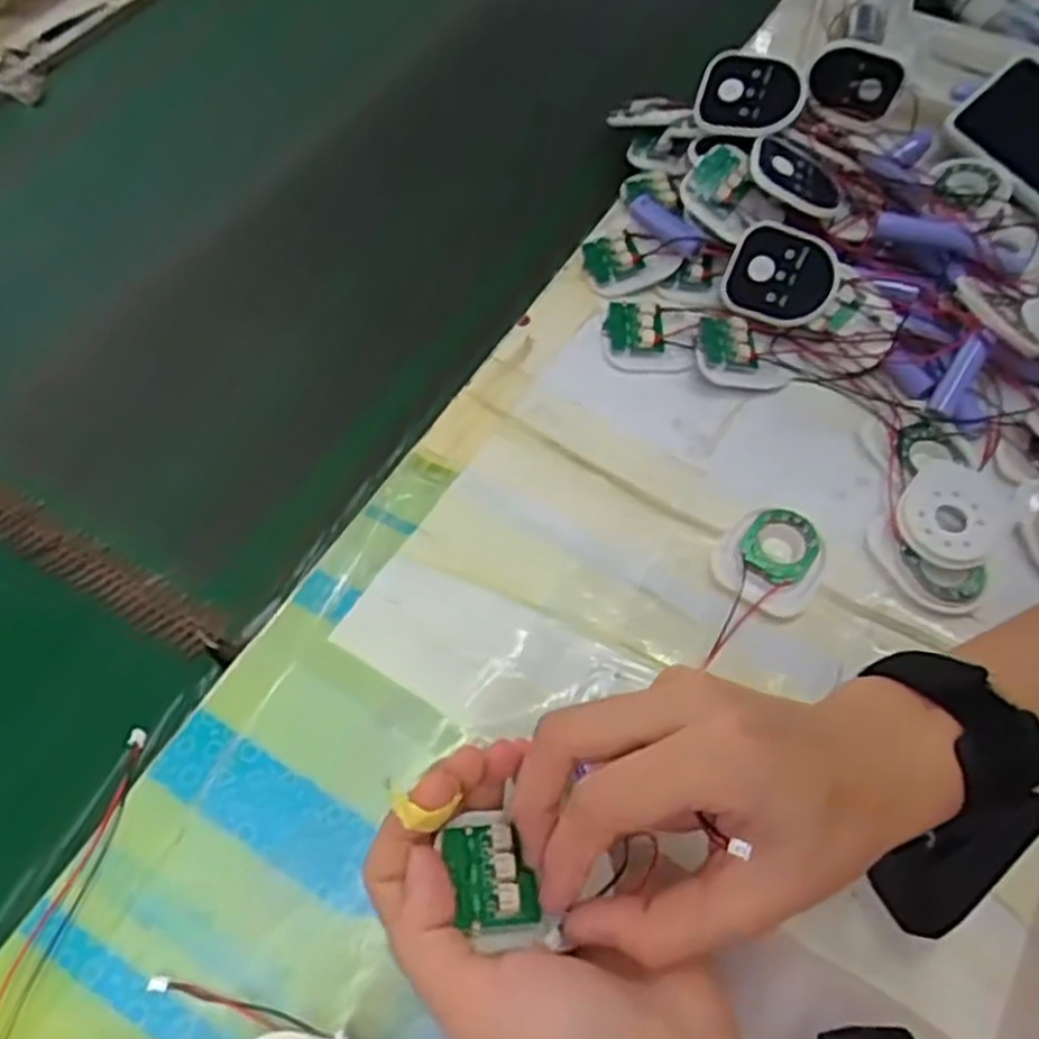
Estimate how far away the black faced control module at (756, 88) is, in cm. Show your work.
Edges: (694, 98), (806, 97)
Actual size ≈ 6.1 cm
Size in pixels = √((806 − 694)² + (98 − 97)²) = 112 px
Focal length ≈ 870 px
Distance = focal length × actual size ÷ size in pixels = 870 × 6.1 ÷ 112 = 47.4 cm
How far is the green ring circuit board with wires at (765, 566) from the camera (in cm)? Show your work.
Edges: (723, 536), (816, 588)
Actual size ≈ 5.0 cm
Size in pixels = √((816 − 723)² + (588 − 536)²) = 107 px
Distance = focal length × actual size ÷ size in pixels = 870 × 5.0 ÷ 107 = 40.7 cm
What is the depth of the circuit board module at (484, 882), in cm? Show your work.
Edges: (472, 815), (496, 931)
Actual size ≈ 3.8 cm
Size in pixels = √((496 − 472)² + (931 − 815)²) = 118 px
Distance = focal length × actual size ÷ size in pixels = 870 × 3.8 ÷ 118 = 28.0 cm
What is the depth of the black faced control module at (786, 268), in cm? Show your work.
Edges: (729, 258), (833, 296)
Actual size ≈ 5.9 cm
Size in pixels = √((833 − 729)² + (296 − 258)²) = 111 px
Distance = focal length × actual size ÷ size in pixels = 870 × 5.9 ÷ 111 = 46.2 cm
